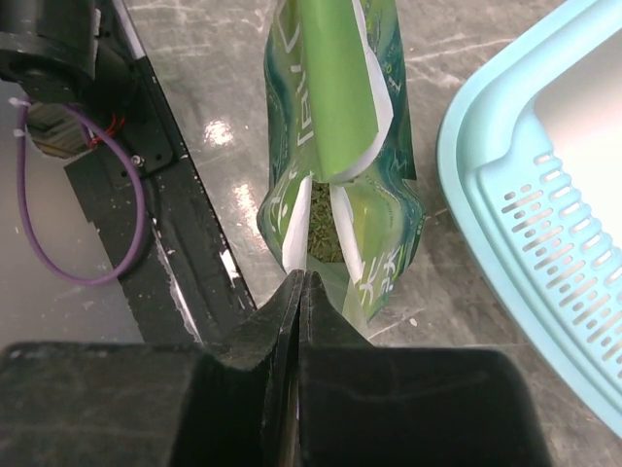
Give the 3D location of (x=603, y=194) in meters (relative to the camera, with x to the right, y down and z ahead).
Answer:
(0.262, -0.034, 0.348)

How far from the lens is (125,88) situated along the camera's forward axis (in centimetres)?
36.9

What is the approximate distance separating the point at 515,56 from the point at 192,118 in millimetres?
294

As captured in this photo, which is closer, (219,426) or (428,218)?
(219,426)

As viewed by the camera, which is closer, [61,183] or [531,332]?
[531,332]

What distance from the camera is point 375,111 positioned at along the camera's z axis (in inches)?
3.69

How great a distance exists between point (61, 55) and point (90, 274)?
8.49 inches

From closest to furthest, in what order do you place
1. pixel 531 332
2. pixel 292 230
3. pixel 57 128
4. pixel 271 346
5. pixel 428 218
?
pixel 271 346
pixel 292 230
pixel 531 332
pixel 428 218
pixel 57 128

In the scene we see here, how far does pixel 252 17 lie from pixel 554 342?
0.394 m

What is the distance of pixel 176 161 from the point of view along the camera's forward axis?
38.7 centimetres

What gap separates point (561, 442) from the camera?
34.9 cm

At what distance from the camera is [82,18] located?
0.920ft

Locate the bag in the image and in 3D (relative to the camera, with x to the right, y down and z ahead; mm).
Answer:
(334,117), at (4, -28, 95)

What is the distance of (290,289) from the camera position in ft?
0.392

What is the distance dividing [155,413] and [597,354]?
0.301 metres

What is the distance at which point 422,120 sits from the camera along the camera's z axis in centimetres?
36.8

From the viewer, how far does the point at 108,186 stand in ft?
1.276

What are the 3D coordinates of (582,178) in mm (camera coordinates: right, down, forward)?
(245, -49, 350)
